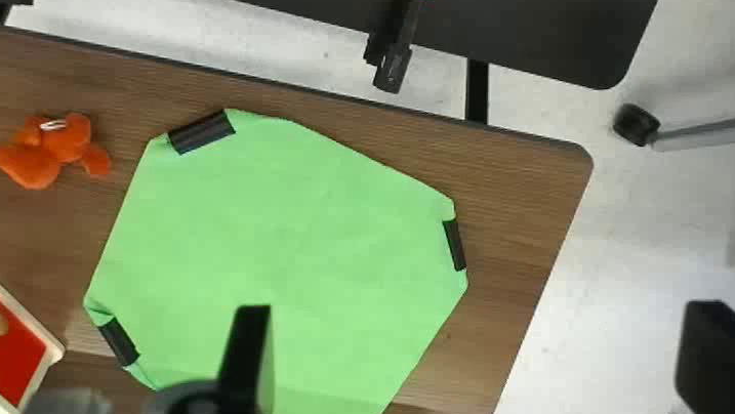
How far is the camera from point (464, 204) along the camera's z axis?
0.637 metres

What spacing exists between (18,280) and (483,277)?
41.4 centimetres

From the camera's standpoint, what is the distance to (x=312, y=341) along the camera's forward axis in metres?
0.696

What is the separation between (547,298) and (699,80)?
47.1 centimetres

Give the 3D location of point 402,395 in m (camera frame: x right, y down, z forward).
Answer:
(0.034, 0.184, 0.725)

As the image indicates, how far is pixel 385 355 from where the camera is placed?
705 millimetres

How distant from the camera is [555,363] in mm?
1513

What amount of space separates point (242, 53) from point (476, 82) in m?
0.482

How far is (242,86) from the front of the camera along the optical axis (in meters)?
0.595

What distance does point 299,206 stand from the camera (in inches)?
25.07

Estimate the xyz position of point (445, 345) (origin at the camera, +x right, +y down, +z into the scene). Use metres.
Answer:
(0.073, 0.131, 0.701)

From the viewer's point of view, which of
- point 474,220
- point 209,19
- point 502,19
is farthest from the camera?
point 209,19

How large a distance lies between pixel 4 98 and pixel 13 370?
230mm

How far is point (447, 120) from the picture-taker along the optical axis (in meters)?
0.613

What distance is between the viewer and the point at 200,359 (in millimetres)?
701

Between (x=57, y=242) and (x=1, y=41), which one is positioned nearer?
(x=1, y=41)

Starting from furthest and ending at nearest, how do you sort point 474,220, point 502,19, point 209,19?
1. point 209,19
2. point 474,220
3. point 502,19

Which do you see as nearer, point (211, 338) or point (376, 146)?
point (376, 146)

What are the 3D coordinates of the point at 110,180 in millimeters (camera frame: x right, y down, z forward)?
(-214, -21, 626)

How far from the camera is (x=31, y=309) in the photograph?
677 millimetres

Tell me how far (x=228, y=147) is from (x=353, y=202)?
0.113 metres

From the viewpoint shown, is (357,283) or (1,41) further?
(357,283)

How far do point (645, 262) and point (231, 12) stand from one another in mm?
870
